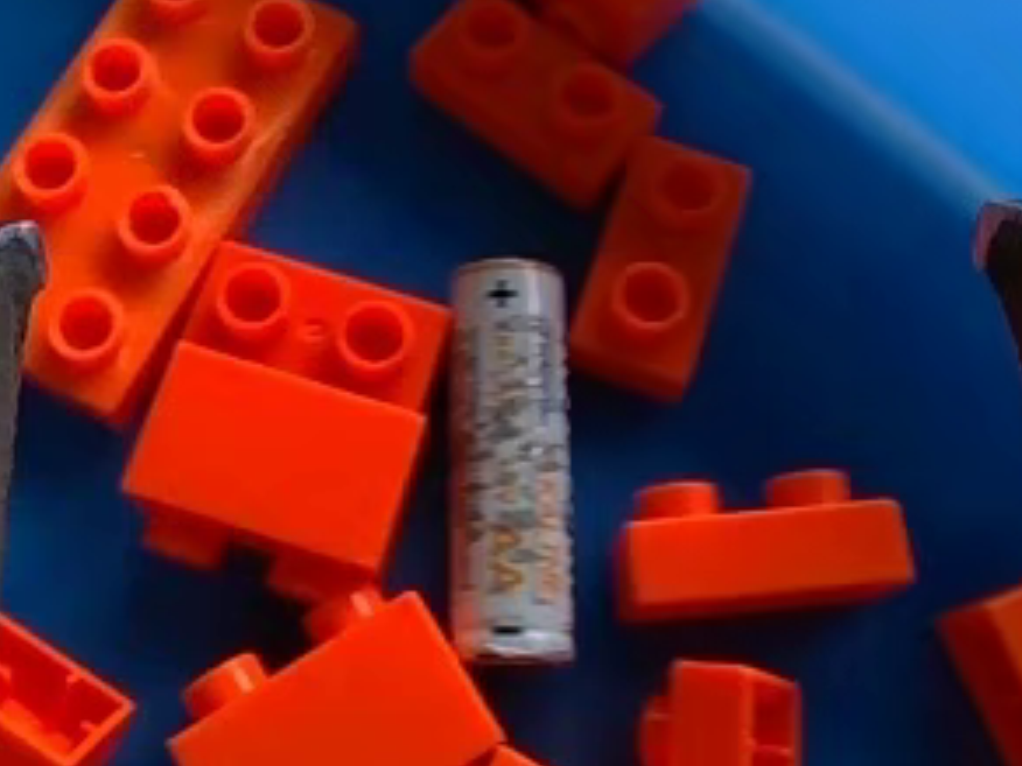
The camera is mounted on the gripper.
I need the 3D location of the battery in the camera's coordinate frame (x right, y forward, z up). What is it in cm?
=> (1.4, 15.0, -2.8)
